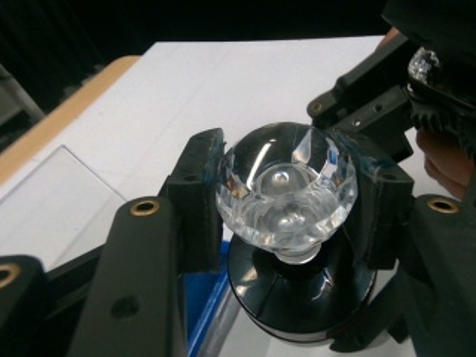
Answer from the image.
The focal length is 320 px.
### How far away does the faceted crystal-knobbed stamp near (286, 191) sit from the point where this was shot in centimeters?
8.7

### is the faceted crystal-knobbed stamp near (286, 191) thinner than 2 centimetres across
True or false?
False

